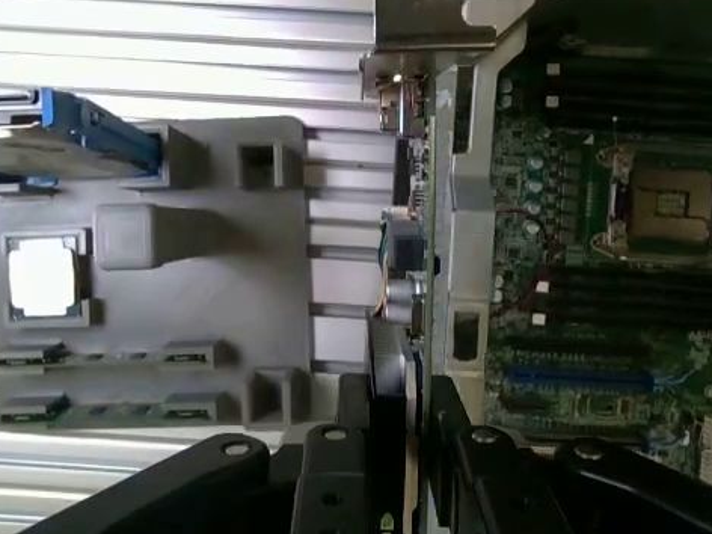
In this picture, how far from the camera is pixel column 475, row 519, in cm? 9.1 cm
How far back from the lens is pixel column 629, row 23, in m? 0.311 m
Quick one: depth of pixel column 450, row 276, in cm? 23.6 cm
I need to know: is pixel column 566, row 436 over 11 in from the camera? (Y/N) Y
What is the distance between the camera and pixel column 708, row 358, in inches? 15.3 in
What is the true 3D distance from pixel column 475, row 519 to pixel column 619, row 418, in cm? 34.5 cm
